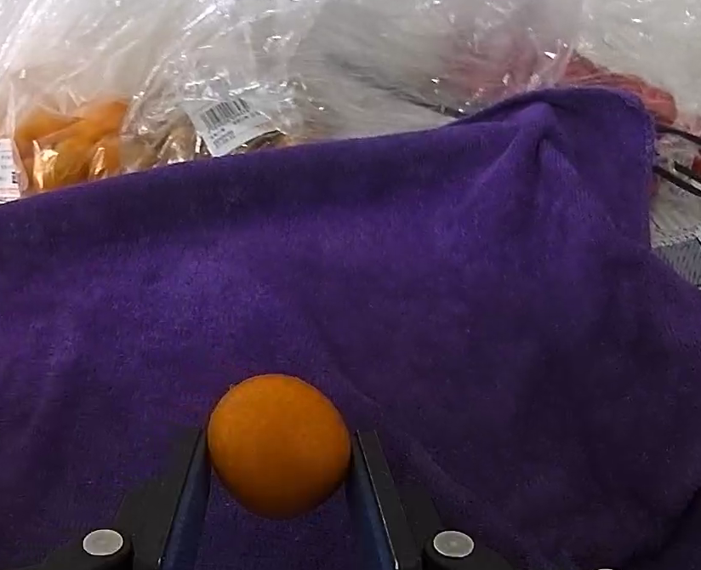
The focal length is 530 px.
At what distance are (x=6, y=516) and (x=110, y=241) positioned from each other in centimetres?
12.6

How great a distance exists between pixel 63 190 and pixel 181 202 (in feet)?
0.190

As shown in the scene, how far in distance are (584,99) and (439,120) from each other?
7.0cm

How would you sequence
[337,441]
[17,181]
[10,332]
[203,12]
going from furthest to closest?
[17,181], [203,12], [10,332], [337,441]

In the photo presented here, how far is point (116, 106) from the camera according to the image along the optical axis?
27.3cm

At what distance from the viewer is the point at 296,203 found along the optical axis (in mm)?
212

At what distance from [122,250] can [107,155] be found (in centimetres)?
8.1

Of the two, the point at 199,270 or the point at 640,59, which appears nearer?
the point at 199,270

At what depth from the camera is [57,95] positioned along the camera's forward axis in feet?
0.837

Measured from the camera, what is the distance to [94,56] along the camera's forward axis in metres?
0.259

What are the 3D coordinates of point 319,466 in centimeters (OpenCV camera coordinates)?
(-0.6, 3.6, 9.9)

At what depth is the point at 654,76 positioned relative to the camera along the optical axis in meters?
0.260

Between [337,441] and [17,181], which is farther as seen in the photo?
[17,181]

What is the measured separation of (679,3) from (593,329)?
0.814ft

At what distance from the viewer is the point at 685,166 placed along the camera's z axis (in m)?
0.223

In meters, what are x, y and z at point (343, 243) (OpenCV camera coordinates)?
(-0.003, -0.016, 0.206)

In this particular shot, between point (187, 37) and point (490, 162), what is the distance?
0.157 meters

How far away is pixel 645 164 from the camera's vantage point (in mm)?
203

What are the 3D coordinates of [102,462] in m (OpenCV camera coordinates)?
(-0.076, 0.056, 0.144)

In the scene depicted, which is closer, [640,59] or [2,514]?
[2,514]

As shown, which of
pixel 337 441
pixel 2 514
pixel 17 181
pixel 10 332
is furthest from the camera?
pixel 17 181

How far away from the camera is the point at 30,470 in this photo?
5.54 inches

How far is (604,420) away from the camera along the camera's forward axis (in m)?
0.136
